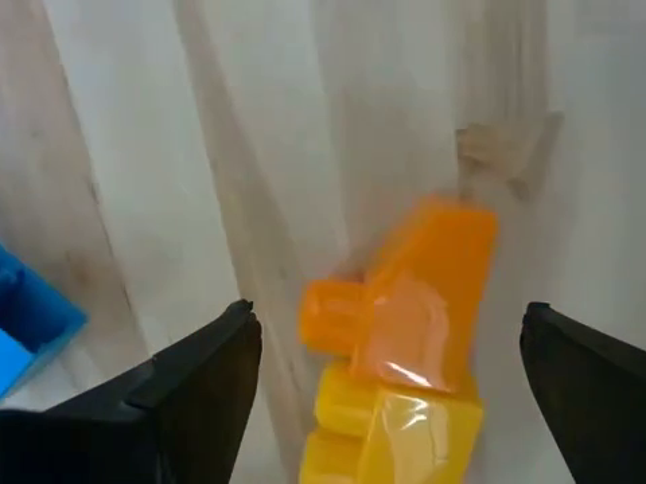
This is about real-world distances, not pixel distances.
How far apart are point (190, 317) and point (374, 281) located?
8.1cm

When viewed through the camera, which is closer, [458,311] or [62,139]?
[458,311]

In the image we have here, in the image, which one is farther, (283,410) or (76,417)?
(283,410)

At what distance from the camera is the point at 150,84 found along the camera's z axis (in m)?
0.156

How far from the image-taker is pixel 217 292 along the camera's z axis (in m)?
0.175

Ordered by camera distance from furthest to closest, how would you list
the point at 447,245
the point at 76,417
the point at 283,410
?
the point at 283,410 > the point at 447,245 > the point at 76,417

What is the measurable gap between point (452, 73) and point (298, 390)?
138 mm

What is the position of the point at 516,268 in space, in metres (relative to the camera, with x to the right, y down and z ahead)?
(0.075, 0.010, 0.164)

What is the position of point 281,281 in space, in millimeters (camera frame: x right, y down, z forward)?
(-16, 16, 172)

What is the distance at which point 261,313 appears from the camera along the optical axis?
17.6 centimetres

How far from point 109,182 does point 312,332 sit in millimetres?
93

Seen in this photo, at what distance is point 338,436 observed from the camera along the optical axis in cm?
16.3

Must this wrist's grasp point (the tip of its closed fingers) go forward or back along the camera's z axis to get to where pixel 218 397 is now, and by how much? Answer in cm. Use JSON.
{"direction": "back", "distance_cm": 2.9}

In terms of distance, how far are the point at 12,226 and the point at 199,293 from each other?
0.245 feet

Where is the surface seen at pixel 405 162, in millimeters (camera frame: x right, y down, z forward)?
(30, -29, 157)

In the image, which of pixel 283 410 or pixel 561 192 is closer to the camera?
pixel 561 192

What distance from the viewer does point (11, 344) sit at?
15.1 cm

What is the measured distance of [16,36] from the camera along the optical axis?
0.156 m

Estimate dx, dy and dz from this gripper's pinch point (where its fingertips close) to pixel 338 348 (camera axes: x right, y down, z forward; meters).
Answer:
(-0.012, 0.017, 0.043)

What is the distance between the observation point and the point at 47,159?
6.53 inches

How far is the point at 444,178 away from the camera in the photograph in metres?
0.157

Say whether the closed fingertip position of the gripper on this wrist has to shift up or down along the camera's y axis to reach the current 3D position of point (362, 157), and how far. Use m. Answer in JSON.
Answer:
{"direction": "up", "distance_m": 0.050}

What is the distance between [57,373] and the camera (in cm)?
18.9

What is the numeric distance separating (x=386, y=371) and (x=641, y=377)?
89 mm

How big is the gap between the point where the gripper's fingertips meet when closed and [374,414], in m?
0.058

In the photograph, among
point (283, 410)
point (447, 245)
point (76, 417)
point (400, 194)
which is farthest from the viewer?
point (283, 410)

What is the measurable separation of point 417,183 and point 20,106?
0.144 m
